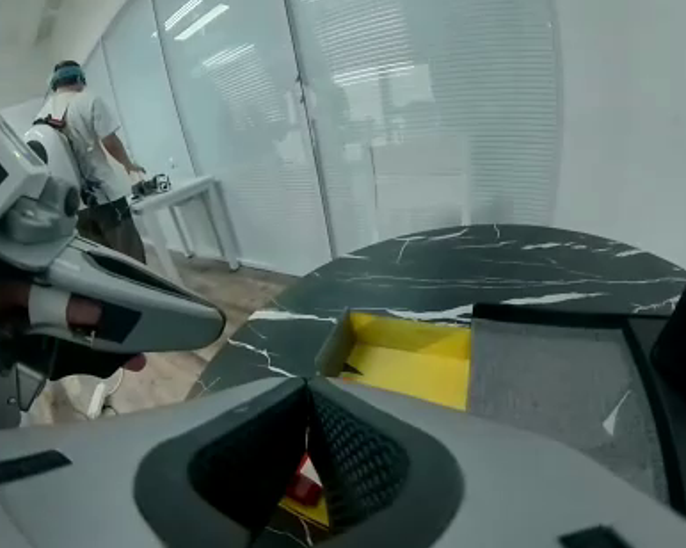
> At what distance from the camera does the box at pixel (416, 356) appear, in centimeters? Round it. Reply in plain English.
Close to 28 cm.
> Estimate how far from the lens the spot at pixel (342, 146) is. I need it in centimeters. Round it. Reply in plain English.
About 121 cm.
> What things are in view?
Gripper jaws, a second gripper device, a dark marbled table, a yellow-lined box, a grey black-edged tray-like item, a small red object, a person, a white table and glass partitions.
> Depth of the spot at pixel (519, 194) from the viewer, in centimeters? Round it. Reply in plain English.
98 cm.
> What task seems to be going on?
Handling a small object with a gripper
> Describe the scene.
A gripper is held over a dark, marble-patterned round table, where there is an open box with a yellow interior and a grey, black-edged tray-like item. Another grey and white gripper device is on the left. In the background, a person in a white shirt stands by a white table next to glass partitions with blinds.
